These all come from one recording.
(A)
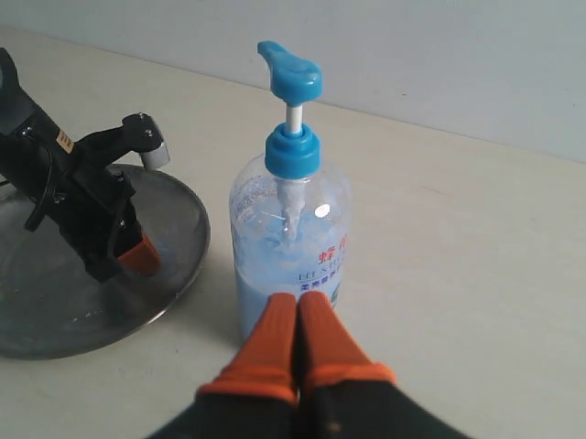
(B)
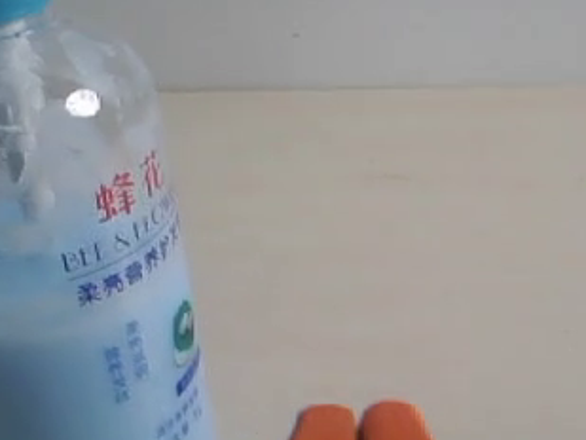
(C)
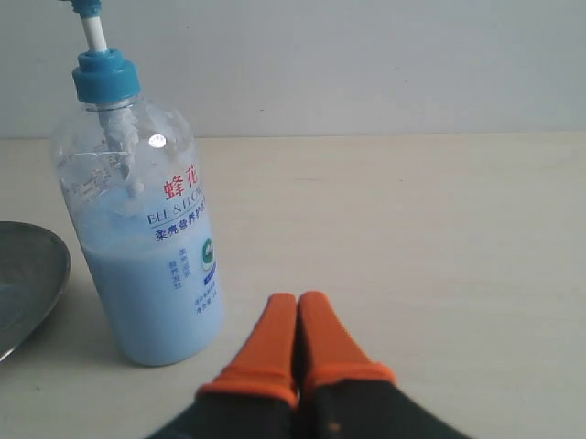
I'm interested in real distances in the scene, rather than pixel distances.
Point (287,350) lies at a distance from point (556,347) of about 327 millimetres.
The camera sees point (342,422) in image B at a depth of 110 millimetres.
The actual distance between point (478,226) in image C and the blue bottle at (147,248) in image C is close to 339 millimetres.
